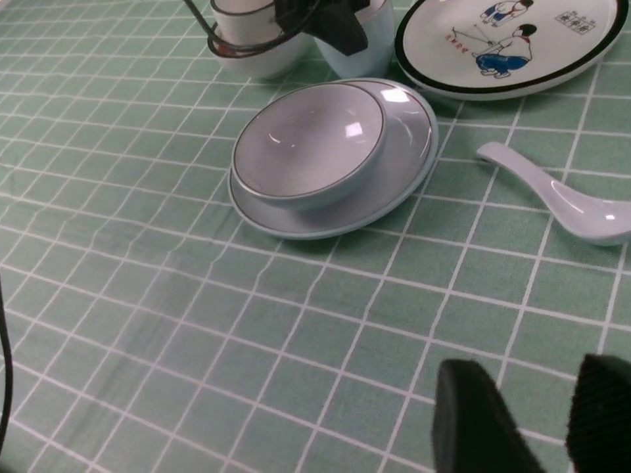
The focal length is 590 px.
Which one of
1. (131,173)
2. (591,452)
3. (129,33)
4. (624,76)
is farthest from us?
(129,33)

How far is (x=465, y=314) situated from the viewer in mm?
392

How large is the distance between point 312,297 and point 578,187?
0.204 m

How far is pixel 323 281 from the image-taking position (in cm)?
44.5

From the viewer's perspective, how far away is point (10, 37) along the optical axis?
91.8 centimetres

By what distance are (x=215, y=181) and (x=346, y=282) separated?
0.186 metres

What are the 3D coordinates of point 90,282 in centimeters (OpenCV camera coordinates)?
(-19.9, 4.1, 52.5)

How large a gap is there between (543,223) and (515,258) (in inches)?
1.35

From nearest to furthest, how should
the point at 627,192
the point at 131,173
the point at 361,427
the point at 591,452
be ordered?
the point at 591,452
the point at 361,427
the point at 627,192
the point at 131,173

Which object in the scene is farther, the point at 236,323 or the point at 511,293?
the point at 236,323

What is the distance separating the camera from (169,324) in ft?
1.528

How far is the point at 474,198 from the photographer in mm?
447

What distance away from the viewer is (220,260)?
1.611 feet

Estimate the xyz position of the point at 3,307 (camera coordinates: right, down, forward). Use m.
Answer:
(-0.280, 0.064, 0.534)

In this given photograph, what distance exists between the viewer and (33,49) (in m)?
0.862

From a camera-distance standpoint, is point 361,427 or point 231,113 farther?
point 231,113

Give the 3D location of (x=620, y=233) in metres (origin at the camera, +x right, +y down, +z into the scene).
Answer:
(0.188, -0.002, 0.371)

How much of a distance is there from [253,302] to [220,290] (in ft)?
0.112

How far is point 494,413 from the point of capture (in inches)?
3.59

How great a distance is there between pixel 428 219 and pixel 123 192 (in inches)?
12.17

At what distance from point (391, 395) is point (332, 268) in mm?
113

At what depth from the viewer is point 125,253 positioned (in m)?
0.534

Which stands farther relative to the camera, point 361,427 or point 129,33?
point 129,33
